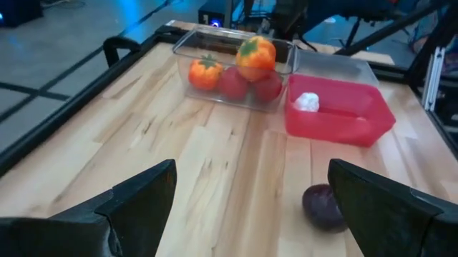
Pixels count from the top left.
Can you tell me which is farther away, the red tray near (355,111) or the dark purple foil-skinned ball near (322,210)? Between the red tray near (355,111) and the dark purple foil-skinned ball near (322,210), the more distant from the lens is the red tray.
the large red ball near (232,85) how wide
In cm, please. Edge to edge, the large red ball near (232,85) spans 5.7 centimetres.
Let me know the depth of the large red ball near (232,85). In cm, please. The camera is separated from the large red ball near (232,85) by 45.9 centimetres.
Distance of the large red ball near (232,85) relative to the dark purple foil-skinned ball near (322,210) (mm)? The segment joining the dark purple foil-skinned ball near (322,210) and the large red ball near (232,85) has a length of 279 millimetres.
